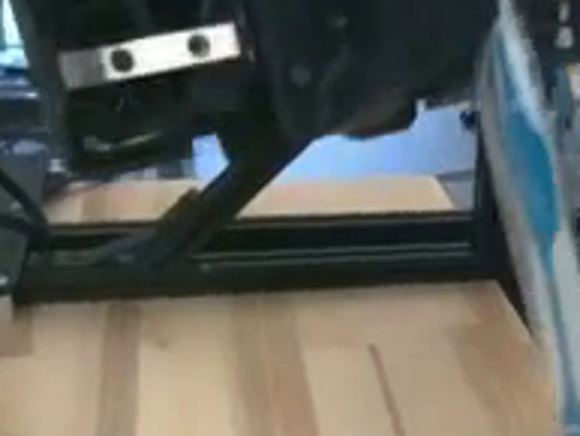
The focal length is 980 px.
- Is the spot at pixel <172, 106> further away from the camera than the spot at pixel <362, 377>?
- No.
- what is distance of the spot at pixel <262, 356> to the camera
- 0.577 meters.
- How far does the spot at pixel <7, 181> lie from the point of view of this shot?
- 0.590 meters.
- Give me the range from the camera to the spot at pixel <46, 308>.
- 0.631 meters.
- Please report the distance between the lens and the spot at pixel <205, 323>.
- 0.610 meters.
- What's the distance to the spot at pixel <70, 281> from the camera position?
- 0.631 meters.
- distance the spot at pixel <172, 106> and the spot at pixel <7, 181>
- 0.329 meters.
